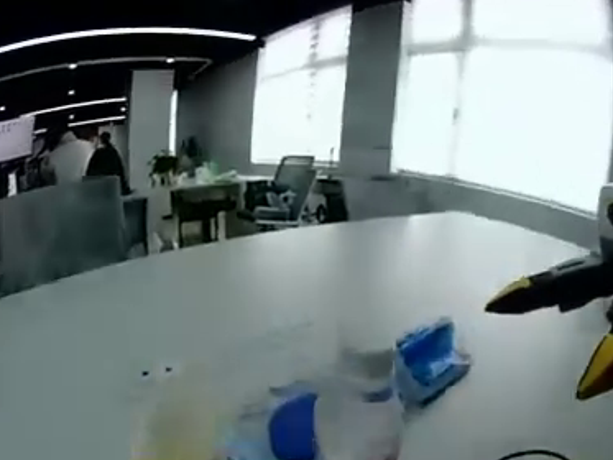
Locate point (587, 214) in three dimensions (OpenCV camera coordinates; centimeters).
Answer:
(166.9, -18.9, 162.1)

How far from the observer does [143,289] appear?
71.1 cm

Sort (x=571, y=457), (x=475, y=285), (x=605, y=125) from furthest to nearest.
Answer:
1. (x=605, y=125)
2. (x=475, y=285)
3. (x=571, y=457)

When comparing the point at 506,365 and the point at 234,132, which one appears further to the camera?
the point at 234,132

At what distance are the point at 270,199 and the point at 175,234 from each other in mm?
927

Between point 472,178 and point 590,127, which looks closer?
point 590,127

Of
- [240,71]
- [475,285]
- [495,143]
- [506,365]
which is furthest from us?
[240,71]

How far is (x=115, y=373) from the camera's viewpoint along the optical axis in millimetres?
427

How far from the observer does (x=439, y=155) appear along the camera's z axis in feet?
8.305

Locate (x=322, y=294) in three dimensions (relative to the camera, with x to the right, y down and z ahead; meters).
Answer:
(0.030, 0.120, 0.638)

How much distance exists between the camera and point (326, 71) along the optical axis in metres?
3.415

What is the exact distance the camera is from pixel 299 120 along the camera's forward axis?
3.825 meters

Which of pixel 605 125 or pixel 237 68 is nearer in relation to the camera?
pixel 605 125

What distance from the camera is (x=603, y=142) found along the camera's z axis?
4.894 ft

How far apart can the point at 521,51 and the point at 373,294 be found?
2.259 m

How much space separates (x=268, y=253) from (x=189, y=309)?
0.312m

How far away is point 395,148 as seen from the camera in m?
2.834

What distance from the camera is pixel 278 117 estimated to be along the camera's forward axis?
4139mm

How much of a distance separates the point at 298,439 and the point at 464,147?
250.0cm

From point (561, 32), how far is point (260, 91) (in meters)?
3.642

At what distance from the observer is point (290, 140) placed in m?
4.000

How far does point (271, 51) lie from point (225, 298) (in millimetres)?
4334

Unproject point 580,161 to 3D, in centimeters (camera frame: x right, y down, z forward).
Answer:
(162.8, -52.6, 164.1)
